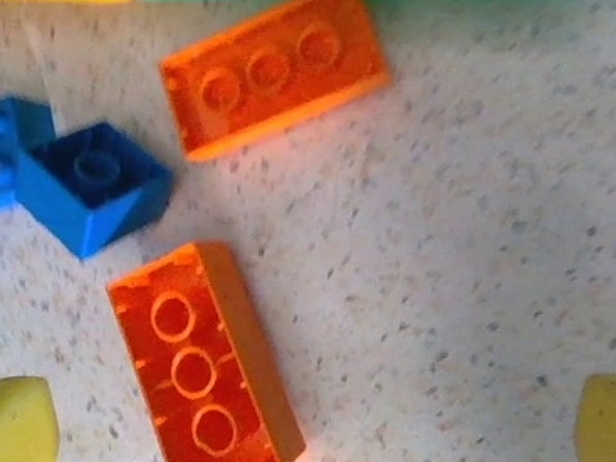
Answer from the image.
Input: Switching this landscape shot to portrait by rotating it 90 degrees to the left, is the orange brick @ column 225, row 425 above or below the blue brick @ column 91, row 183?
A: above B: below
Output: A
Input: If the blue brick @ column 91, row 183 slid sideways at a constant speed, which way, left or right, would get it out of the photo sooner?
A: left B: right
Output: A
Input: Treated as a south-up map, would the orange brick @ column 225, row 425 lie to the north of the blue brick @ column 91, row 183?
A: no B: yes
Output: B
